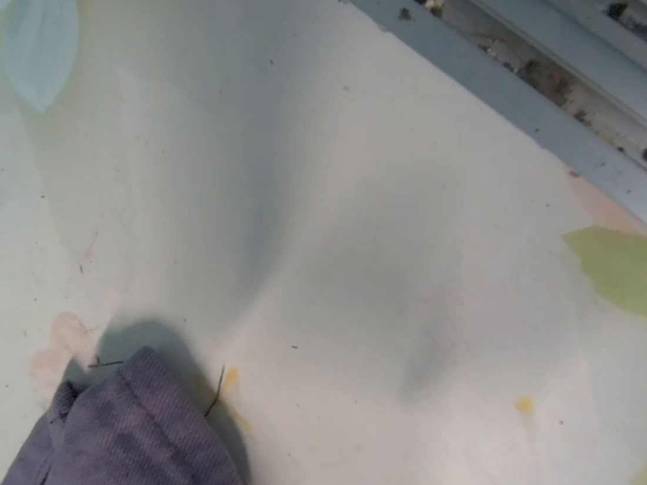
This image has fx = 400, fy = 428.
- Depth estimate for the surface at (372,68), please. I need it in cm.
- 12.5cm
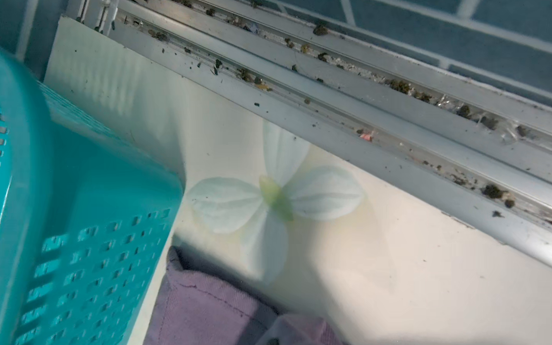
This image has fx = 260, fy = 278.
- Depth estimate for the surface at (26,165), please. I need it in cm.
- 7.7cm
